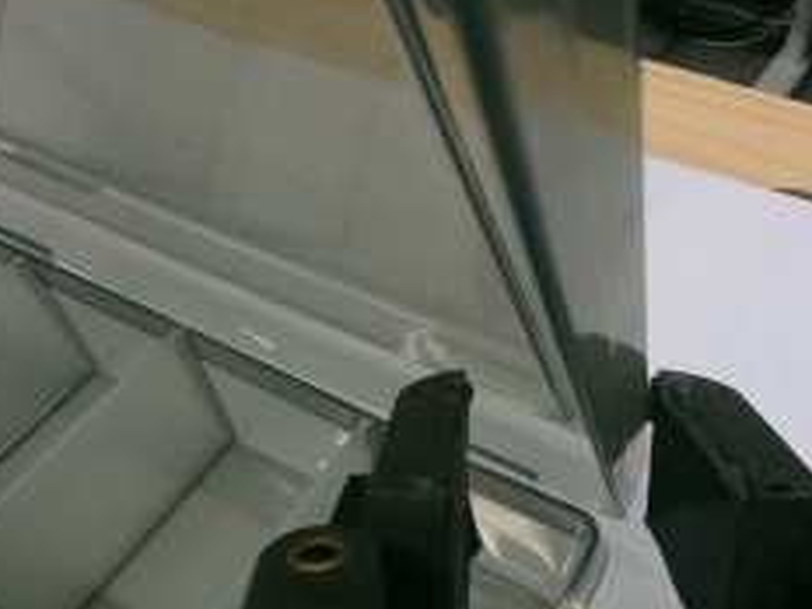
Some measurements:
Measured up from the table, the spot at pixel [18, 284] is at 1.5 inches.
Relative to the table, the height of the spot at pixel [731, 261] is 0.0 inches.
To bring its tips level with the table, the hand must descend 2.6 inches.
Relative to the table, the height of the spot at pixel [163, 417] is 1.1 inches.
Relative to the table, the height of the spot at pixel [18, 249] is 1.7 inches.
